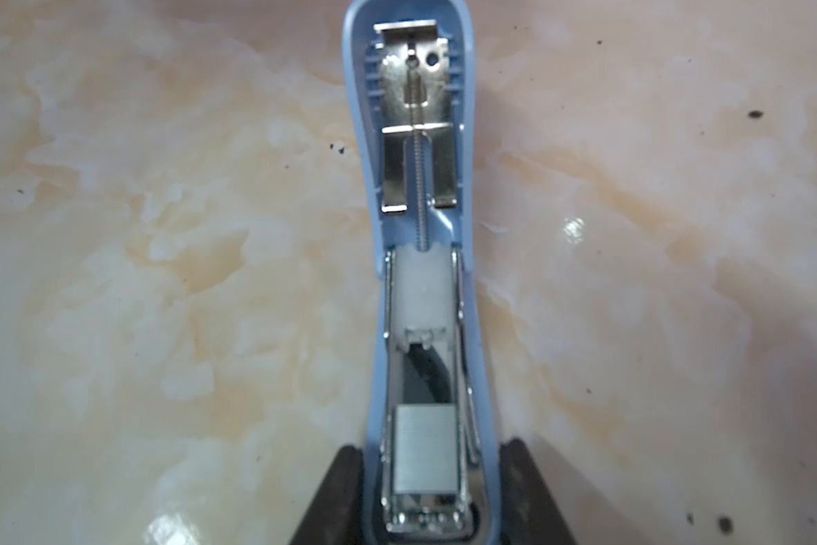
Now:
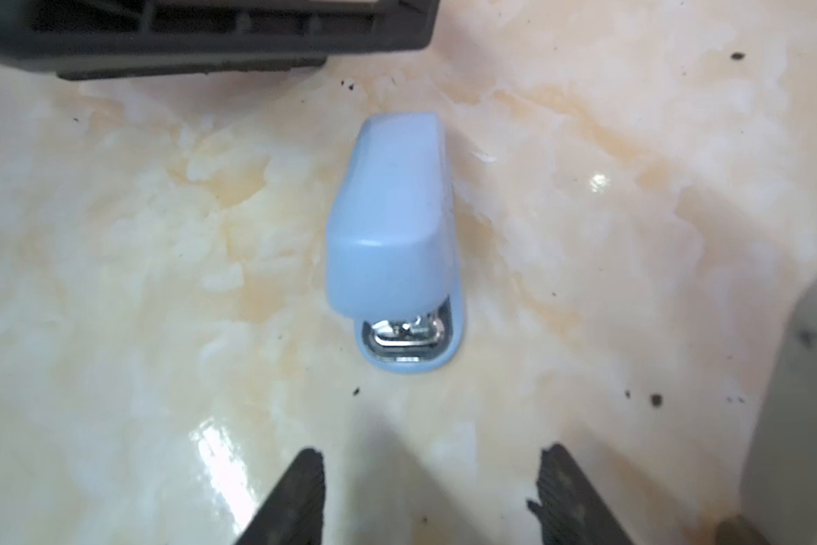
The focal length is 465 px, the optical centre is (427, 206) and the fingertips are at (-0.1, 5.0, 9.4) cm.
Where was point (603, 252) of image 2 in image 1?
[640, 337]
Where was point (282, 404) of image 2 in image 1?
out of view
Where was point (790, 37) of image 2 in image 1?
[806, 94]
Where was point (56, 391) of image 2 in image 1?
out of view
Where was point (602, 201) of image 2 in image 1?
[631, 277]
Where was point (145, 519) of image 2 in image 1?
out of view
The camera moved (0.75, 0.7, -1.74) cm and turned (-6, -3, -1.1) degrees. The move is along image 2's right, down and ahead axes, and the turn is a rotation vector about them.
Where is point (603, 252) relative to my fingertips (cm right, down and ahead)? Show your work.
In image 1: (640, 337)
Lens distortion: small
With the camera's turn undone = (640, 337) rotated by (6, 3, 1.1) degrees = (662, 293)
Disparity in x = 662 − 603 = 59 px
Pixels from centre = 662 − 427 = 235 px
Depth = (focal length × move right − pixels from centre × move ahead) / disparity = (465 × 0.75 − 235 × (-1.74)) / 59 = (348.75 − (-408.9)) / 59 = 757.65 / 59 = 12.8 cm
Right of the camera = (x − centre x) × depth / focal length = (603 − 427) × 12.8 / 465 = 4.8 cm
Down from the camera = (y − centre y) × depth / focal length = (252 − 206) × 12.8 / 465 = 1.3 cm
From the fingertips = (right, down, depth) − fingertips = (4.8, 1.3, 12.8) − (-0.1, 5.0, 9.4) = (4.9, -3.7, 3.4) cm
Would closing now pinch that exact spot? no
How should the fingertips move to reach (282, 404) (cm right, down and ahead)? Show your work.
In image 1: out of view, so can't triangulate
Depth ≈ 11.9 cm
Right of the camera ≈ -3.7 cm
Down from the camera ≈ 4.7 cm
From the fingertips = (right, down, depth) − fingertips = (-3.7, 4.7, 11.9) − (-0.1, 5.0, 9.4) = (-3.6, -0.3, 2.5) cm
Would closing now pinch that exact spot? no
